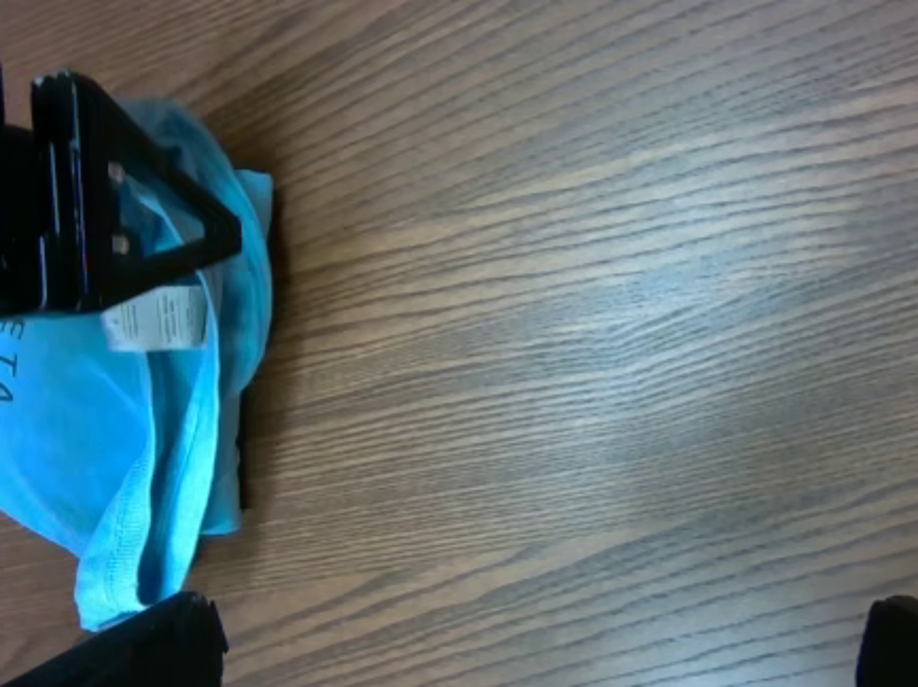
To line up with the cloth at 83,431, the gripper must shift left.
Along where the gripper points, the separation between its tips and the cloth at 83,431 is 8.0 inches.
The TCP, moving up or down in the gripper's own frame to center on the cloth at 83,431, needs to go 3.2 inches down.
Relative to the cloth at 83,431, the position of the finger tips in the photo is lower.
